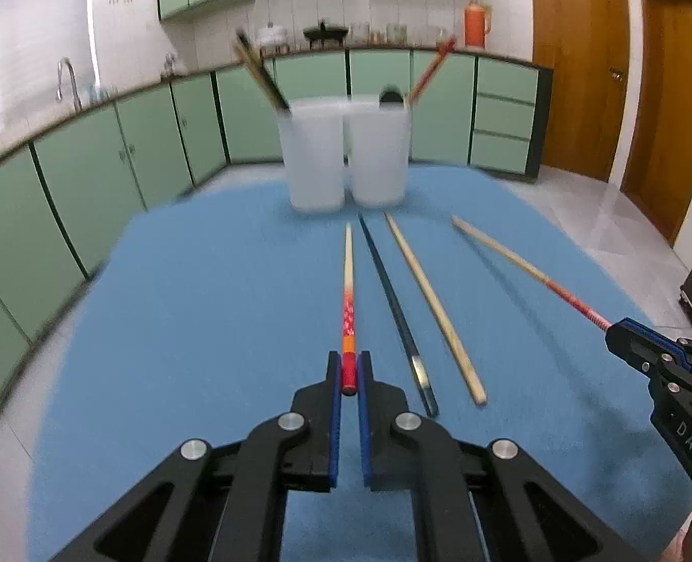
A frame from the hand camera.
Q1. distance camera the spot at pixel (409, 257)
(Unit: inches) Roughly is fine.
A1. 11 inches

Q2. distance camera the spot at pixel (142, 368)
(Unit: inches) Roughly is fine.
A2. 8 inches

Q3. Along the viewing direction, how far away is the spot at pixel (609, 289)? (Unit: inches) Roughly is fine.
A3. 9 inches

